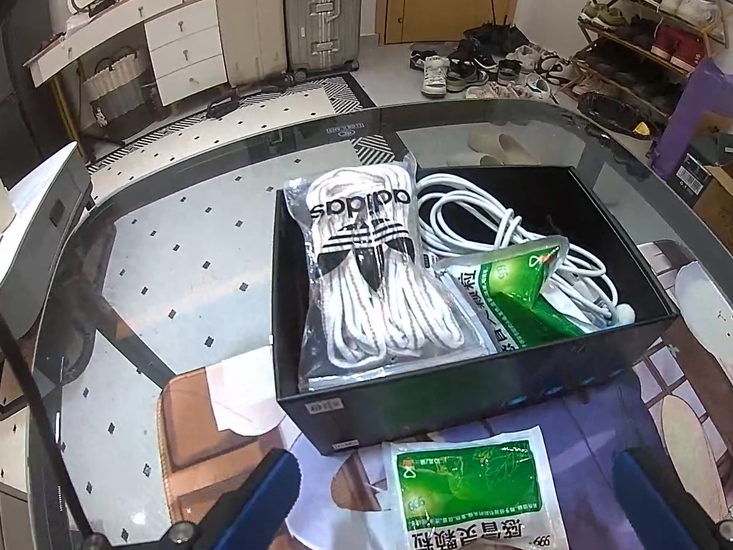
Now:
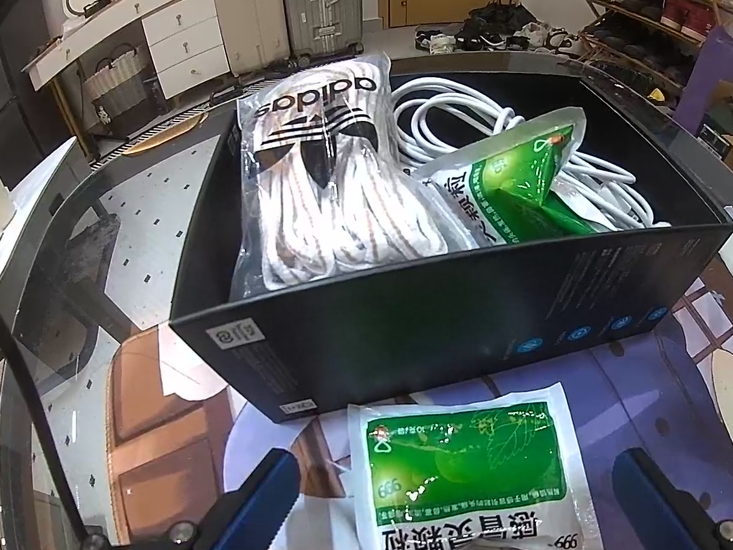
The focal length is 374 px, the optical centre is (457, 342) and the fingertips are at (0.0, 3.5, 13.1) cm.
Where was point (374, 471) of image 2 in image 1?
[404, 491]
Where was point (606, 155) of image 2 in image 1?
[583, 243]
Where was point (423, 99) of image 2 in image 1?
[441, 193]
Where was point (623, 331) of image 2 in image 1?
[589, 385]
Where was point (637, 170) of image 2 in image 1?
[607, 257]
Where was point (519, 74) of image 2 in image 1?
[518, 164]
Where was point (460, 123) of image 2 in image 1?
[470, 217]
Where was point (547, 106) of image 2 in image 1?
[540, 199]
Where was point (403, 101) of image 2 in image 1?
[423, 193]
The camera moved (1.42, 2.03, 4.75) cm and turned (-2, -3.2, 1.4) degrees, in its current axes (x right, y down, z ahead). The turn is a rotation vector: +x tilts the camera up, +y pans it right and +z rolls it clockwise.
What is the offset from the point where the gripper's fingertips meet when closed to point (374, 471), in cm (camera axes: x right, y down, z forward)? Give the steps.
In image 1: (404, 491)
Lens distortion: small
Without the rotation = (404, 491) rotated by (2, 3.2, -1.4) degrees = (429, 476)
Shift in x = 429 - 374 = 55 px
Pixels from centre = 429 - 457 = -28 px
Depth = (focal length · move right - pixels from centre · move ahead) / shift = (374 · 1.42 - (-28) · 4.75) / 55 = (531.08 - (-133)) / 55 = 664.08 / 55 = 12.1 cm
Right of the camera ≈ -2.8 cm
Down from the camera ≈ 4.4 cm
Offset = (right, down, depth) - fingertips = (-2.8, 4.4, 12.1) - (0.0, 3.5, 13.1) = (-2.8, 0.9, -1.0) cm
If I closed now, would that point be between the fingertips? maybe
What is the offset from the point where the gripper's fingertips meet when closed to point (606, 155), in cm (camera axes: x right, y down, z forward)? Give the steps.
In image 1: (583, 243)
Lens distortion: too large to triangulate
Estimated depth ≈ 15.4 cm
Right of the camera ≈ 7.2 cm
Down from the camera ≈ -9.0 cm
Offset = (right, down, depth) - fingertips = (7.2, -9.0, 15.4) - (0.0, 3.5, 13.1) = (7.2, -12.5, 2.3) cm
If I closed now, would that point be between the fingertips? no
